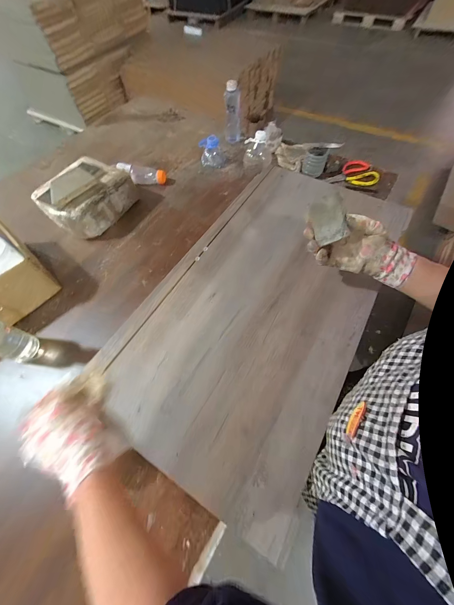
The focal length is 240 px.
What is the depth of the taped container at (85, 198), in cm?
71.3
